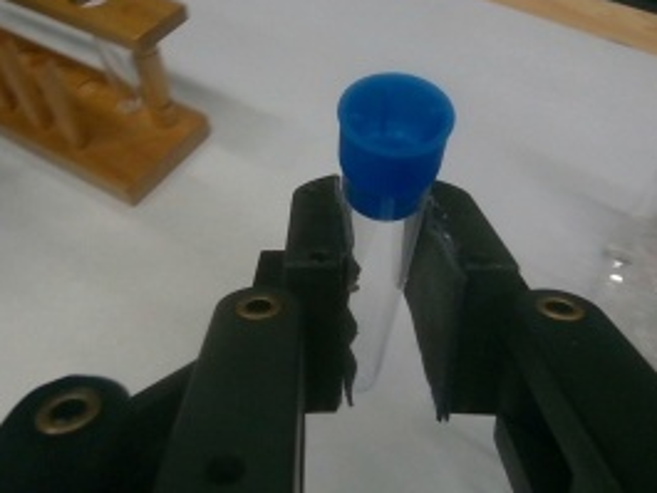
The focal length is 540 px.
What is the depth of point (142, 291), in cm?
25.3
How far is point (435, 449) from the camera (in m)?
0.209
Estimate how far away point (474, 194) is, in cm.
29.5
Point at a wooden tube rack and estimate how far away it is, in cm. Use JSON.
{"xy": [23, 90], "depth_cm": 28.0}
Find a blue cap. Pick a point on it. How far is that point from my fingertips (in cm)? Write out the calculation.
Where the fingertips would meet: at (366, 235), depth: about 11.2 cm
Blue cap: at (395, 110), depth: about 6.5 cm
Forward = object depth - fingertip depth = 6.5 - 11.2 = -4.7 cm
Right of the fingertips: about 0.0 cm
Down from the fingertips: about -1.9 cm
Distance = sqrt(forward^2 + right^2 + down^2) = sqrt((-4.7)^2 + 0.0^2 + (-1.9)^2) = 5.1 cm
